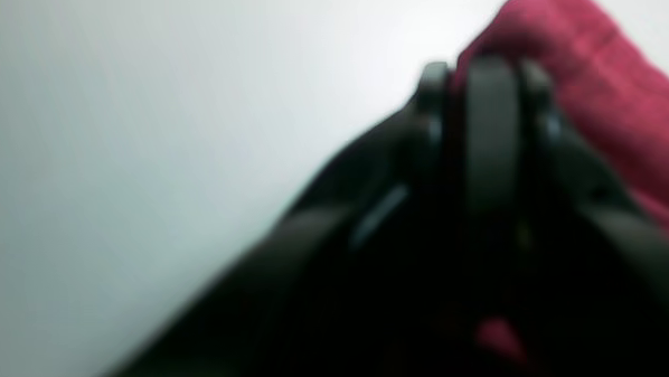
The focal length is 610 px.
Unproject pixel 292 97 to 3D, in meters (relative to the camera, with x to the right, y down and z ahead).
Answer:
(-0.012, -0.028, 0.188)

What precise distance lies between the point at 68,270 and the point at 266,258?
0.111 m

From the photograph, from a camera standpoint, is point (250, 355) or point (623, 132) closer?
point (250, 355)

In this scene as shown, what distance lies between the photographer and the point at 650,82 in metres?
0.190

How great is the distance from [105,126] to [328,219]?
4.57 inches

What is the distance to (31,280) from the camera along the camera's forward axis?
0.171 m

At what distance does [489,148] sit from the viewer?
0.316 feet

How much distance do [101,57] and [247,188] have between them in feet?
0.181

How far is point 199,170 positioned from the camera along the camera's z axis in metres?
0.180

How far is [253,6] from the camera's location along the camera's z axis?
19.4cm

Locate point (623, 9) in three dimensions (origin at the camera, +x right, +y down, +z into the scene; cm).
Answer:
(10.7, -6.7, 20.7)

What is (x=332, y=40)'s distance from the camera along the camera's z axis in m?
0.194

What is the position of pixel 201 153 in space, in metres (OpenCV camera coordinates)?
(-0.035, -0.010, 0.182)

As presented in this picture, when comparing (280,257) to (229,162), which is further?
(229,162)

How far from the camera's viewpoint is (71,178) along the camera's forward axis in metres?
0.177

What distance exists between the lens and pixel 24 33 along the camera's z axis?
18.6cm

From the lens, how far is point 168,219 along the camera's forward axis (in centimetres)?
17.7

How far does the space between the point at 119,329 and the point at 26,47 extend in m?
0.081

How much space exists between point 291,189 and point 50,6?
85 millimetres

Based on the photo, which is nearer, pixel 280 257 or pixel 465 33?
pixel 280 257

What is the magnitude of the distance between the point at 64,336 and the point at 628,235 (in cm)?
14.2
